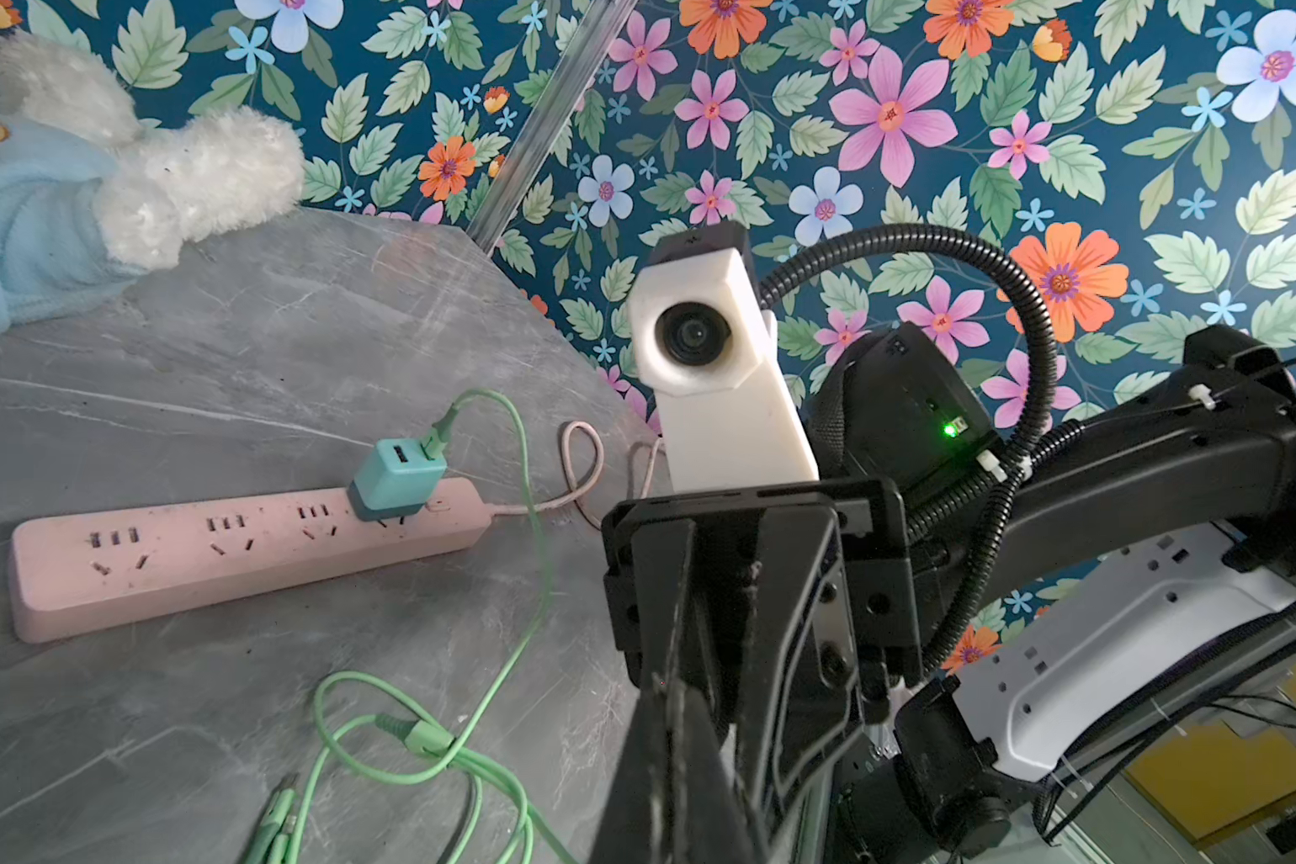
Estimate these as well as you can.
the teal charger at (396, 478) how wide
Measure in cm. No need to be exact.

Somewhere near 4 cm.

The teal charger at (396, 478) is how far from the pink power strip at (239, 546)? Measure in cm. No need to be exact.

approx 8 cm

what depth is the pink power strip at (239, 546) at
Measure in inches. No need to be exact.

Roughly 11 in from the viewpoint.

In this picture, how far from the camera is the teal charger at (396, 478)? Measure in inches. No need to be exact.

Estimated at 13 in.

